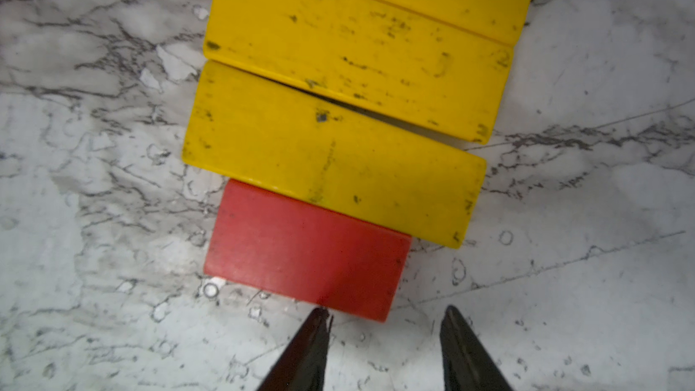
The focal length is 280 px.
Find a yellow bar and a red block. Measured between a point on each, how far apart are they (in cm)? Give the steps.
Yellow bar: pixel (266, 135), depth ≈ 8.5 cm
Red block: pixel (299, 251), depth ≈ 8.8 cm
Difference in the image plane ≈ 3.4 cm
Depth difference = 8.8 - 8.5 = 0.3 cm
Total distance = √(difference in the image plane² + depth difference²) = √(3.4² + 0.3²) = 3.4 cm
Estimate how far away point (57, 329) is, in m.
0.102
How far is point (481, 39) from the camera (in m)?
0.088
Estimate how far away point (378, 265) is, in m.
0.090
